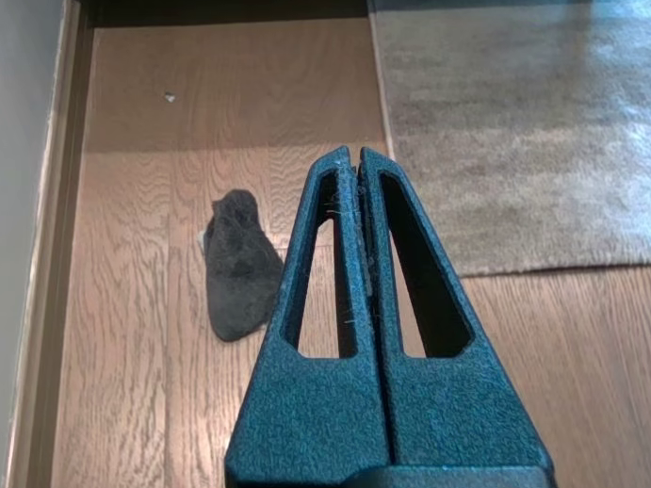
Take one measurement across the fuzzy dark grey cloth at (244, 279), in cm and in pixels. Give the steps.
Real size ≈ 16.0 cm
Edges: (239, 189), (247, 333)
Size in pixels = √((247 − 239)² + (333 − 189)²) = 144 px
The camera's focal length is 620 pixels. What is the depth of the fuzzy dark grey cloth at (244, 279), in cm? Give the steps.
Distance = focal length × real size / size in pixels = 620 × 16.0 / 144 = 68.9 cm
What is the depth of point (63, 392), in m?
0.666
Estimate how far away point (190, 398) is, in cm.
66.7
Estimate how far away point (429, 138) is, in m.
0.798
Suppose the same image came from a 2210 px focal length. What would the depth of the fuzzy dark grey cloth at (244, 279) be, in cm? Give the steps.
Distance = focal length × real size / size in pixels = 2210 × 16.0 / 144 = 245.6 cm
